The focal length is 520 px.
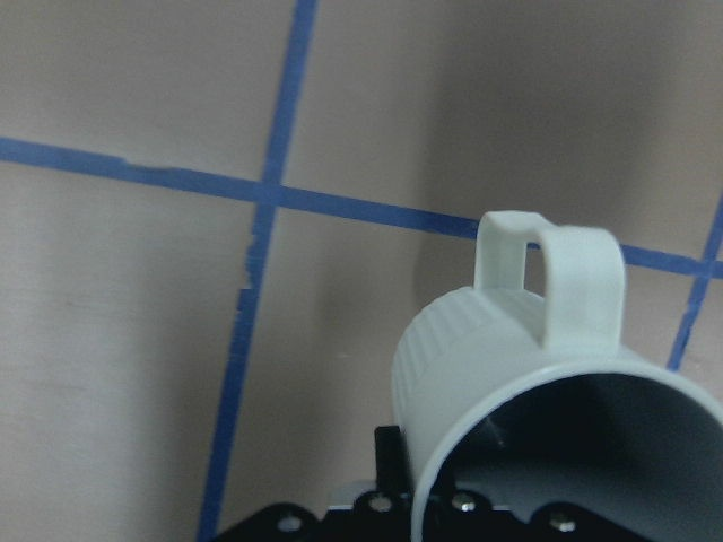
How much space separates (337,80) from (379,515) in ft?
0.63

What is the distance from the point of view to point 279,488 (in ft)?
0.91

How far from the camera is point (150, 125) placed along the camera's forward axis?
0.23 meters

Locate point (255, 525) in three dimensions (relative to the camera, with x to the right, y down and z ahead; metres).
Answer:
(-0.022, 0.051, 0.105)

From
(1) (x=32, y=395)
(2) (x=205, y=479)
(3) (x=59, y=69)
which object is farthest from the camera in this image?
(2) (x=205, y=479)

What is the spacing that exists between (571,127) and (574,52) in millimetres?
35

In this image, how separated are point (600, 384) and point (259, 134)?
0.18 metres

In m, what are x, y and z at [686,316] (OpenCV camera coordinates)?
(0.182, 0.025, 0.296)

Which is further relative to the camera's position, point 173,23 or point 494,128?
point 494,128

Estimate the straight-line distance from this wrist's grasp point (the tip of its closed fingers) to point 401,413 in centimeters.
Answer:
1.4

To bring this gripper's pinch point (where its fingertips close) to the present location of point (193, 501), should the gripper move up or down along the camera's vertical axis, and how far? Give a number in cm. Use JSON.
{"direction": "down", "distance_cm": 6.1}

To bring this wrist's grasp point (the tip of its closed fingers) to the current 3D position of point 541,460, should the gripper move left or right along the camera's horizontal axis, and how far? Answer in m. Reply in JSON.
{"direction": "right", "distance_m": 0.055}

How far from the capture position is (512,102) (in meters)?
0.26

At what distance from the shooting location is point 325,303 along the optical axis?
26.1 cm

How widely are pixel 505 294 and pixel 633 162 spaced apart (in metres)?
0.13

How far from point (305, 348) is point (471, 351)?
129mm

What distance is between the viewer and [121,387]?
0.25m

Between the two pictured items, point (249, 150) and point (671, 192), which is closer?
point (249, 150)

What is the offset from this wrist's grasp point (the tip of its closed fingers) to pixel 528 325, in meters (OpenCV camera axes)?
(0.035, -0.042, -0.008)

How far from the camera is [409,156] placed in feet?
0.83

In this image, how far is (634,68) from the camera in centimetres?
26.2

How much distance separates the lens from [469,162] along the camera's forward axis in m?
0.26

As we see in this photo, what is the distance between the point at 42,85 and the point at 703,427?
0.27m

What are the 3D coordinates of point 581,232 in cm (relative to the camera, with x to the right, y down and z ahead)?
(5.8, -1.1, 14.1)

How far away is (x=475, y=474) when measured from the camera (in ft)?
0.68

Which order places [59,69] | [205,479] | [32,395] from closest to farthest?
[59,69] → [32,395] → [205,479]

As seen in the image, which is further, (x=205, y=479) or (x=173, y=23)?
(x=205, y=479)
